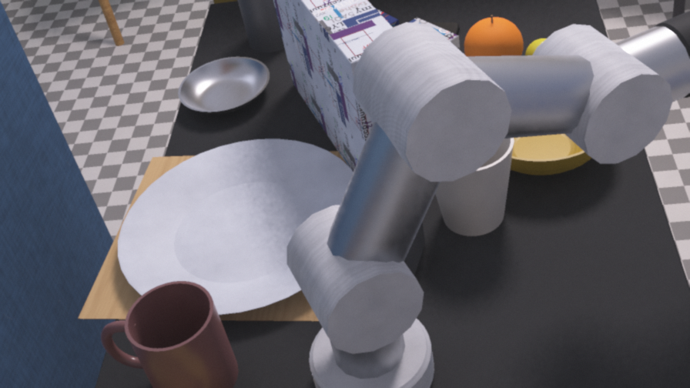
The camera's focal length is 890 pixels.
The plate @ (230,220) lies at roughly 0.978 m from the camera.
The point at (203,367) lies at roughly 0.769 m from the camera.
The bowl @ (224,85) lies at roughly 1.181 m from the camera.
